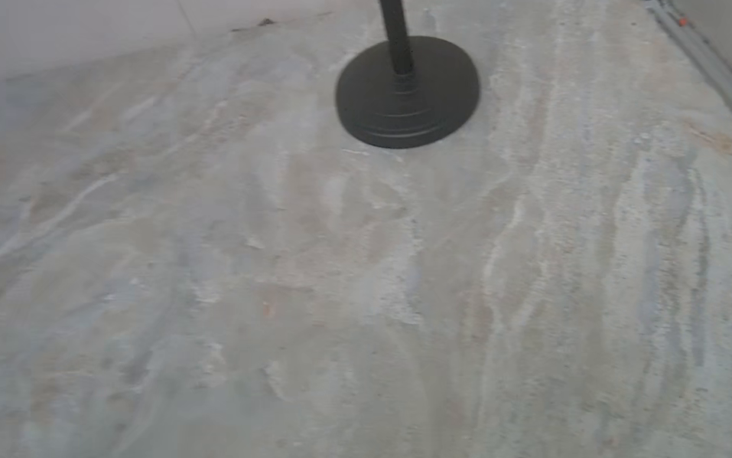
distance from the point at (668, 388) to the point at (688, 325) (cm) = 3.8
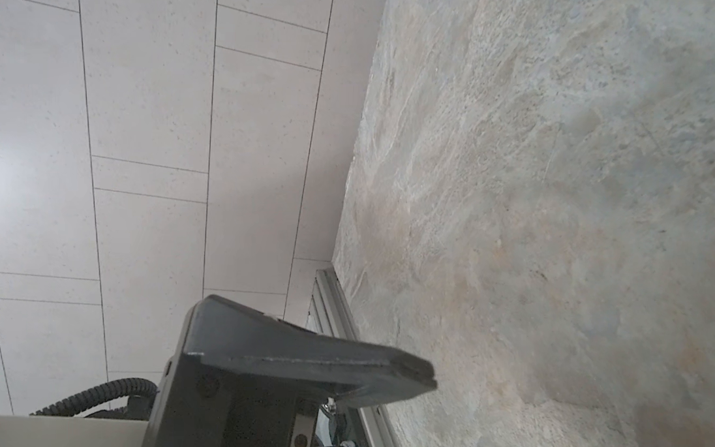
distance from the point at (204, 196) to the point at (174, 39) (cm) = 17.4
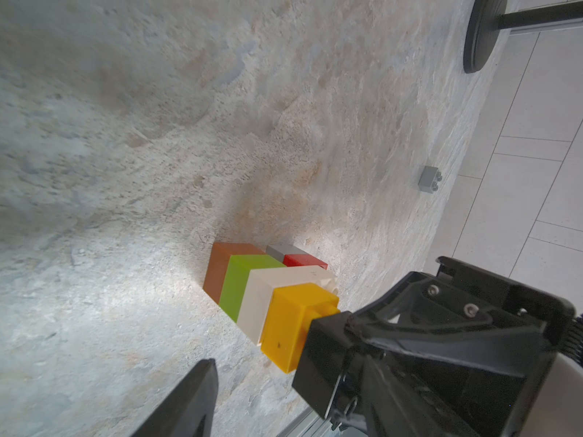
distance from the point at (262, 128) to the point at (194, 197) (cm) = 5.6
